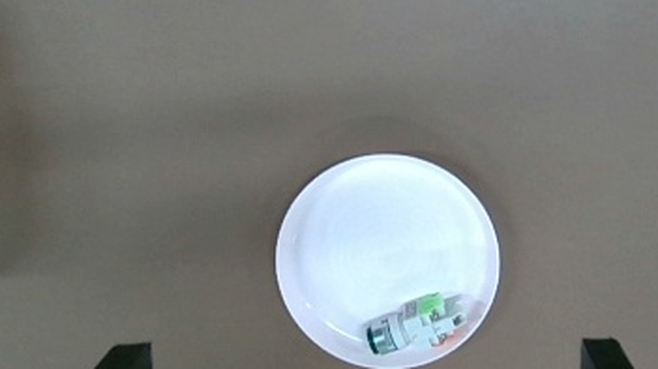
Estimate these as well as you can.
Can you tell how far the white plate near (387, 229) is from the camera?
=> Somewhere near 0.600 metres.
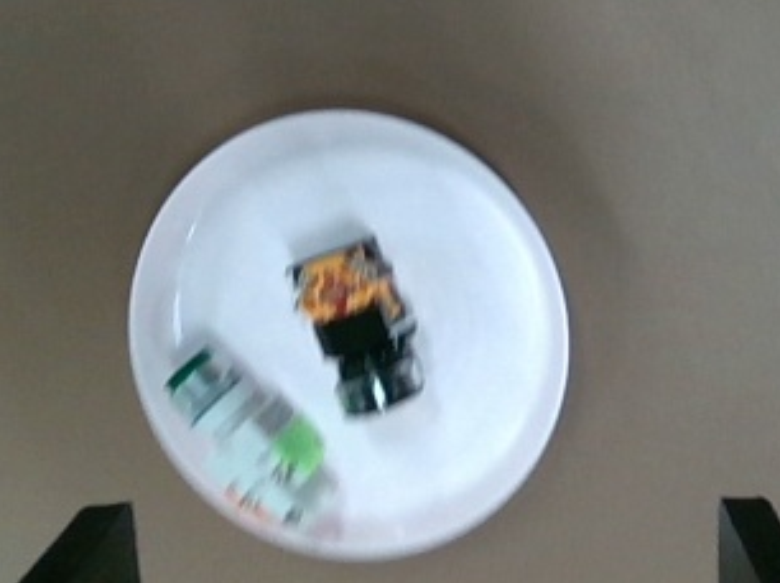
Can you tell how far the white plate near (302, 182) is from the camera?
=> Somewhere near 0.405 metres.
